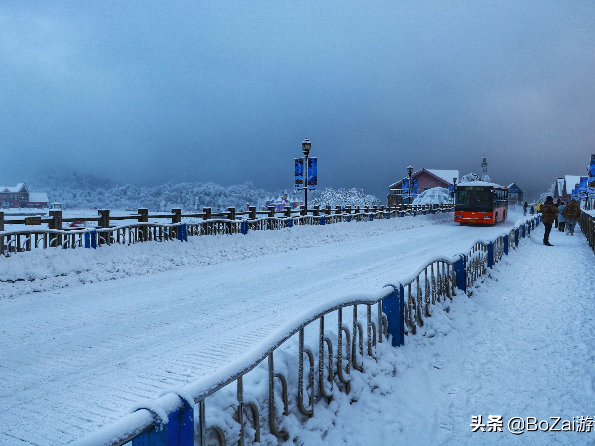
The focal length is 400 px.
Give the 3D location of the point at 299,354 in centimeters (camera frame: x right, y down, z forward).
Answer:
(2, 113, 347)

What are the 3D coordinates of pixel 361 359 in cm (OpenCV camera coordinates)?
(72, 154, 457)

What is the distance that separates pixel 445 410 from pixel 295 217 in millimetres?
16127

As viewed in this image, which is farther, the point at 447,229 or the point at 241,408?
the point at 447,229

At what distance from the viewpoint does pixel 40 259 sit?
9232 millimetres

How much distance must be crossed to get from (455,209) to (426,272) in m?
28.4

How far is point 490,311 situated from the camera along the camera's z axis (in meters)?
8.09

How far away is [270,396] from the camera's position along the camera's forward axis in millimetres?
3111

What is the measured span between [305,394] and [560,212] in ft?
85.0

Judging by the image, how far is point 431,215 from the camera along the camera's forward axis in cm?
3947

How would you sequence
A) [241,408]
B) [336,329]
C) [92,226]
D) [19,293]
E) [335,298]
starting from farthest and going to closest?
[92,226] > [19,293] > [336,329] > [335,298] > [241,408]

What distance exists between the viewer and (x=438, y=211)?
47204mm

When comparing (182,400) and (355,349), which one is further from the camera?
(355,349)

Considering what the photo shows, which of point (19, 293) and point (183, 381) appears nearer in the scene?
point (183, 381)

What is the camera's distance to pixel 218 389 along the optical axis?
2.27 metres

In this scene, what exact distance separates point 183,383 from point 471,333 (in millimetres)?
4873

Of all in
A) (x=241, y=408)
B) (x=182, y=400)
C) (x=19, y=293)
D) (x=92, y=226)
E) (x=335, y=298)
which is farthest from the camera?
(x=92, y=226)

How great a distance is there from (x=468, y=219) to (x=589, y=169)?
9751mm

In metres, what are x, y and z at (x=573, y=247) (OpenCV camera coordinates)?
(11.78, 1.06, 17.53)

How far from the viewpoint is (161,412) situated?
5.93 feet

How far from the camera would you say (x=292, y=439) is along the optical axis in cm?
328

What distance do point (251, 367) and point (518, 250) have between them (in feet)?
53.7

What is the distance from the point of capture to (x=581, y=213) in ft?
92.4
